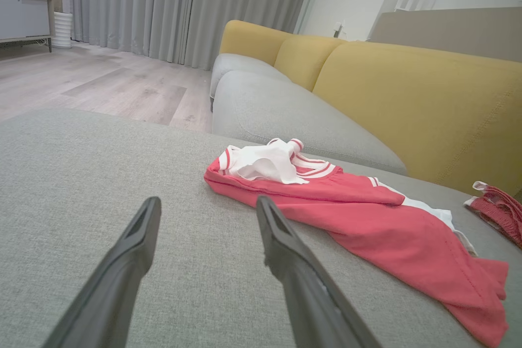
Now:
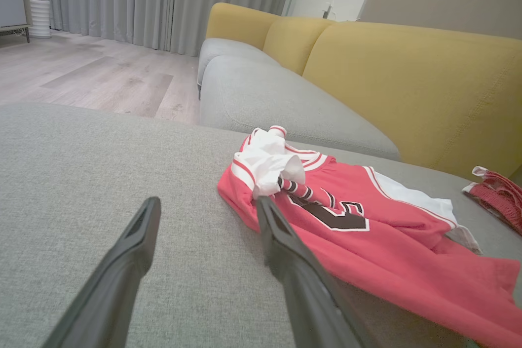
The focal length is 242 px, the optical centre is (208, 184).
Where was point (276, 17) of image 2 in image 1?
[287, 35]
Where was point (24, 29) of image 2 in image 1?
[47, 40]
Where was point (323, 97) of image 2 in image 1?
[333, 113]
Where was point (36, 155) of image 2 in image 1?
[76, 153]
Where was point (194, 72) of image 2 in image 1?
[206, 85]
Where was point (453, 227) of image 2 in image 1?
[449, 232]
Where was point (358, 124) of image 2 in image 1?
[366, 139]
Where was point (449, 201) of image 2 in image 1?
[449, 212]
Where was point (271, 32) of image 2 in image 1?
[283, 50]
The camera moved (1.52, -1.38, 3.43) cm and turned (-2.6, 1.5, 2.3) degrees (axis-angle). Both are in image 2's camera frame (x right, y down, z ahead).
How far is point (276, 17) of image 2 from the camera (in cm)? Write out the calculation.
In image 1: (287, 35)
Lens distortion: small
Corrected for the turn = (287, 35) rotated by (2.6, -1.5, -2.3) degrees = (276, 18)
Shift in y = 18 - 17 = 1 px, too small to triangulate
Depth: about 241.5 cm
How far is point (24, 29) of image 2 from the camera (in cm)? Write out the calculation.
In image 1: (47, 40)
Lens distortion: too large to triangulate
Depth: about 226.4 cm
